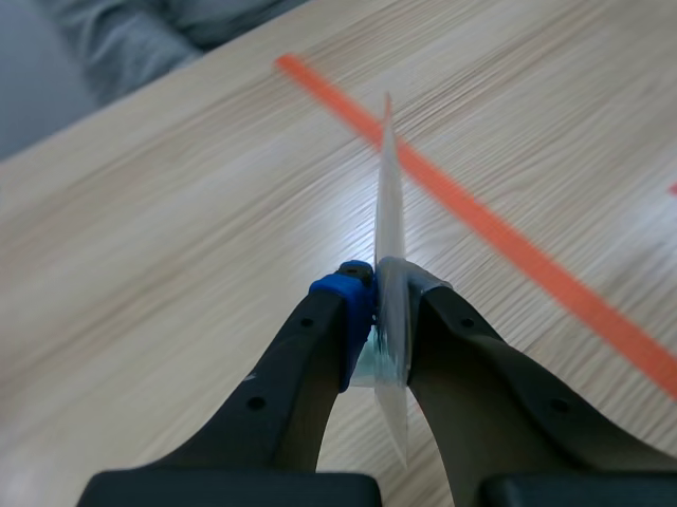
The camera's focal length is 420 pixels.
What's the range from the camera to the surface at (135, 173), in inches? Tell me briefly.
The camera sees the surface at (135, 173) at a depth of 13.4 in.
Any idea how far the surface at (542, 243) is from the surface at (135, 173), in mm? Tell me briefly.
distance from the surface at (542, 243) to the surface at (135, 173) is roughly 313 mm
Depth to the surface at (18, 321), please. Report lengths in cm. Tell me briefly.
The surface at (18, 321) has a depth from the camera of 28.2 cm.
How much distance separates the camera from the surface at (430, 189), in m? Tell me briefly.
The surface at (430, 189) sits 0.293 m from the camera.
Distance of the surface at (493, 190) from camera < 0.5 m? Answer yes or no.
Yes
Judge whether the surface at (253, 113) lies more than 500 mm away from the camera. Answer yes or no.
No
